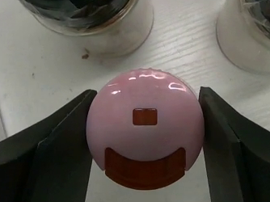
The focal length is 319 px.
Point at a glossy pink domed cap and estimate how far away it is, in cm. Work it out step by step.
Position in the image: (145, 141)
Opposite edges: (145, 68), (145, 189)
Span in the image = 189 - 68 = 121 px
True span ≈ 4.5 cm
Depth = focal length * true span / span in the image = 319 * 4.5 / 121 = 11.9 cm
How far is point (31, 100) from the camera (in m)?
0.236
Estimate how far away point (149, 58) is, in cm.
23.6
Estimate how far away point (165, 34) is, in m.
0.238
